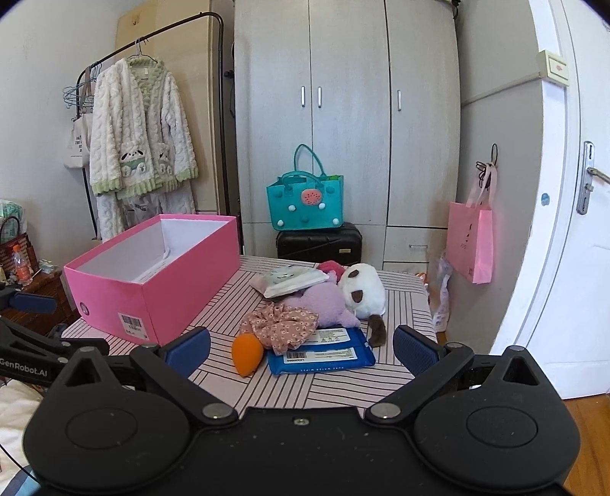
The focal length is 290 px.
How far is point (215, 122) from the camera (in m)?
1.287
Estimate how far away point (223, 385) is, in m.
0.304
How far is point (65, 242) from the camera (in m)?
1.211
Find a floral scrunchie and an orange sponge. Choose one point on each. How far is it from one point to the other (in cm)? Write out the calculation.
Floral scrunchie: pixel (282, 324), depth ~ 34.3 cm
Orange sponge: pixel (248, 354), depth ~ 31.9 cm
Difference in the image plane ~ 5.0 cm
Depth difference = 34.3 - 31.9 = 2.4 cm
Distance = sqrt(difference in the image plane**2 + depth difference**2) = sqrt(5.0**2 + 2.4**2) = 5.5 cm
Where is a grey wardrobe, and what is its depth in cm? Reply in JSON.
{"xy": [343, 115], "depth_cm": 110.5}
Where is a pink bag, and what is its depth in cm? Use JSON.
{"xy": [471, 244], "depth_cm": 88.1}
